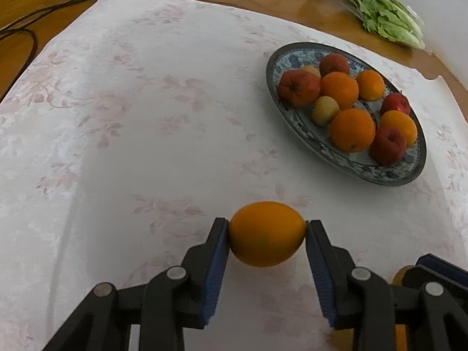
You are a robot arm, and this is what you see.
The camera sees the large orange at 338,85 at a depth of 20 cm.
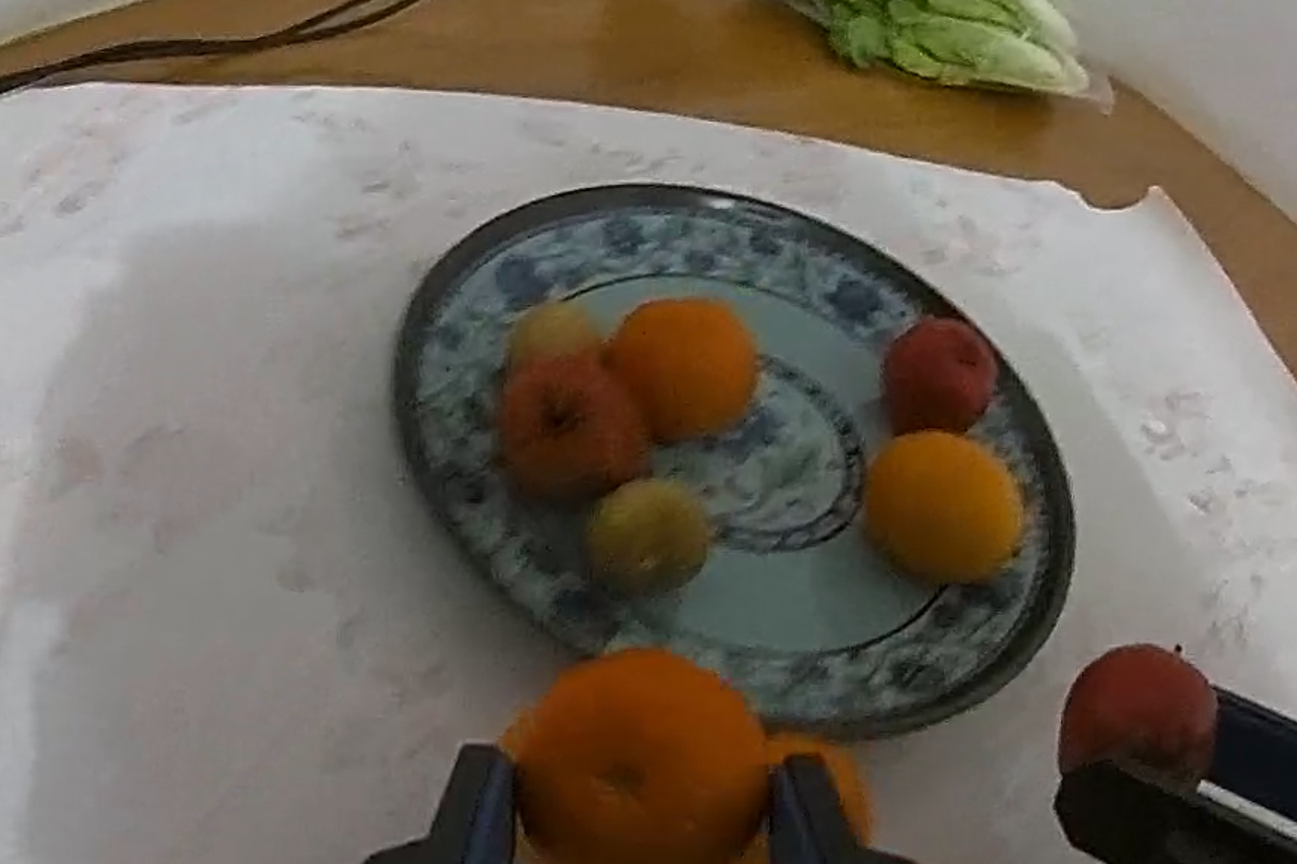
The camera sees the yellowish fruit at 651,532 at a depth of 18 cm.
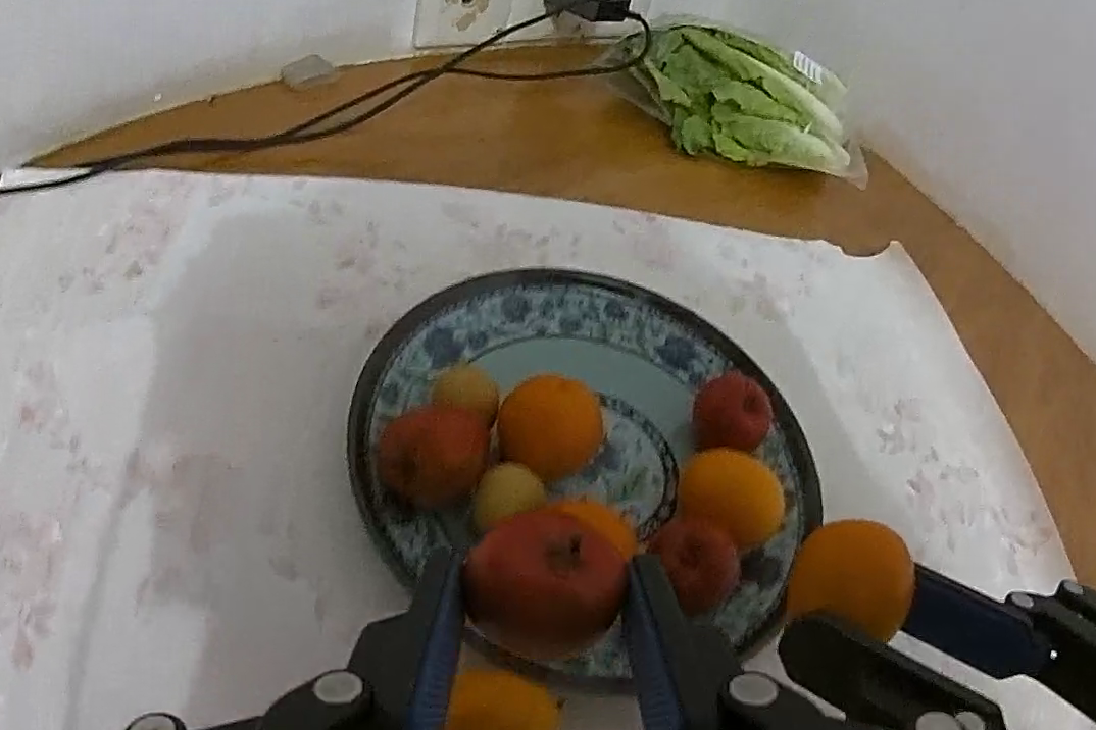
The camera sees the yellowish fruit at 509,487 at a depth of 19 cm.
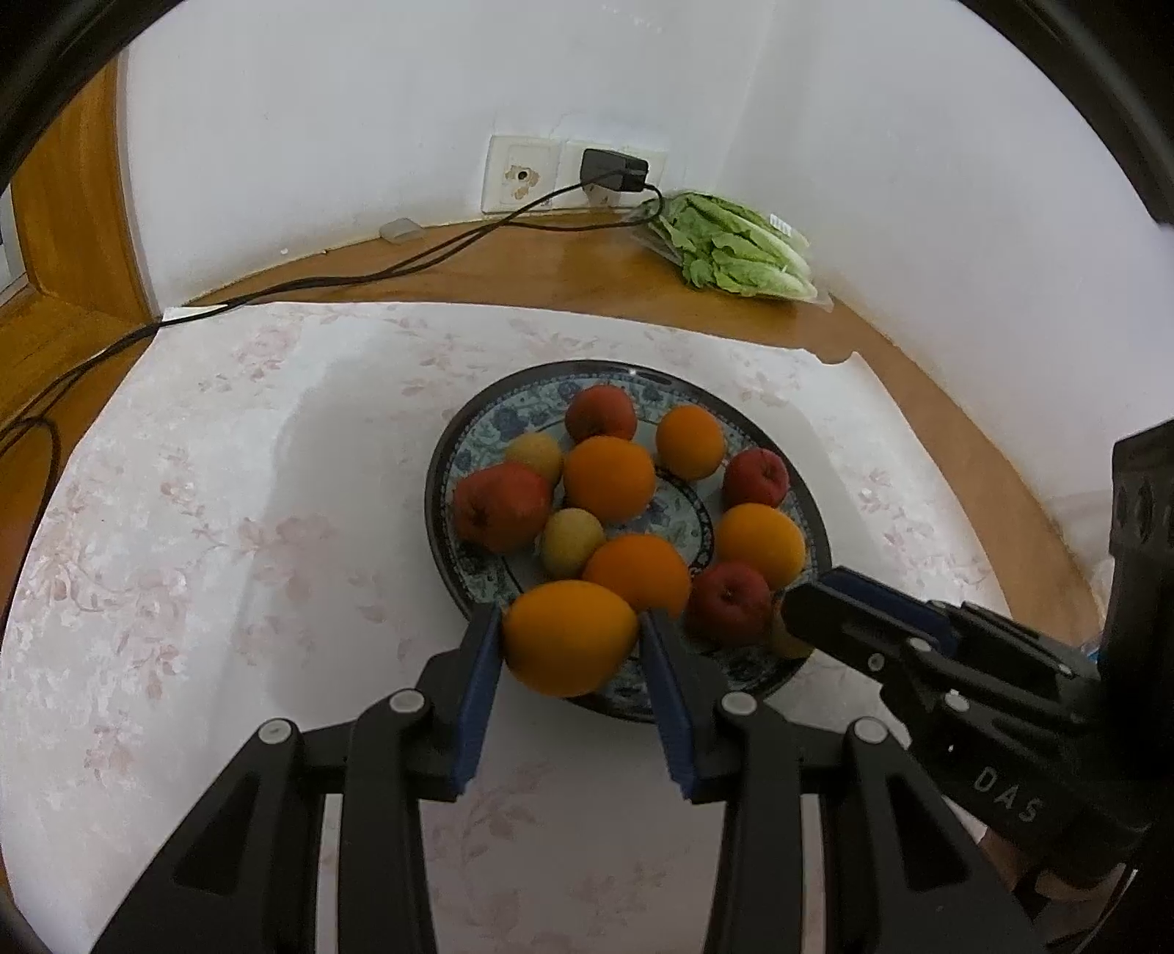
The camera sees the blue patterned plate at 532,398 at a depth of 21 cm.
